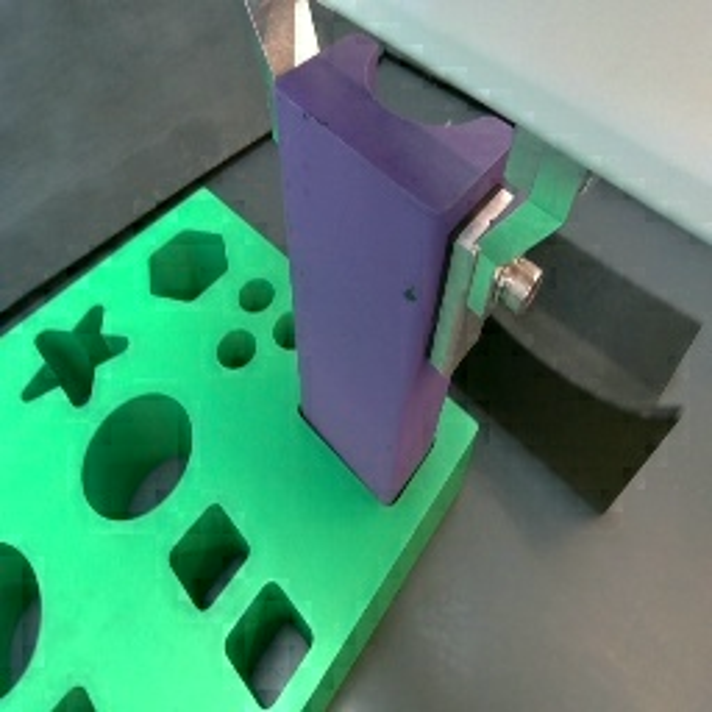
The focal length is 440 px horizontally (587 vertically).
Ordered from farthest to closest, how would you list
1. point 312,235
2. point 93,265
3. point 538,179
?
point 93,265 > point 312,235 > point 538,179

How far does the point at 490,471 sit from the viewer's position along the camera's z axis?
9.91 inches

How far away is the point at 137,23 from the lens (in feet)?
1.196

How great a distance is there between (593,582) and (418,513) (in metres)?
0.106

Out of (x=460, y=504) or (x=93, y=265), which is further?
(x=93, y=265)

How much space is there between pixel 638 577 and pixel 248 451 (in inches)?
7.98

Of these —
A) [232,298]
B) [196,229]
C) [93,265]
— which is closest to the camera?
[232,298]

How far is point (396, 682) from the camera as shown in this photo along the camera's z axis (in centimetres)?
20.2

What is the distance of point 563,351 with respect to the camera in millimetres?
284

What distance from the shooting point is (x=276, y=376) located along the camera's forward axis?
227mm

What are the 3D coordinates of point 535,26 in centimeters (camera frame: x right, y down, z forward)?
(2.8, -3.7, 6.3)

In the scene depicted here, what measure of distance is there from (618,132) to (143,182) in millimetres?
393

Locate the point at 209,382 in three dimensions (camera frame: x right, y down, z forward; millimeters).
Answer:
(-72, 9, 227)

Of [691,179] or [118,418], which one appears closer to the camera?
[691,179]

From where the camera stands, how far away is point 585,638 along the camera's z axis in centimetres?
20.8

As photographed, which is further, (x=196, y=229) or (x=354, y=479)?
(x=196, y=229)

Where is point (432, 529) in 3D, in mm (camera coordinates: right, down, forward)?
(43, 65, 221)

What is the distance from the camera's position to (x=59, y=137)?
0.338m

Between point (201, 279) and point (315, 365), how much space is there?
16.3 centimetres

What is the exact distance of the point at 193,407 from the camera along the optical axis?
0.721 ft

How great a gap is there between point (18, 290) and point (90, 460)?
183 millimetres

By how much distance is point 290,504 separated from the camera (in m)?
0.193

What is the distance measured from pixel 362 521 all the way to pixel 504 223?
4.69 inches
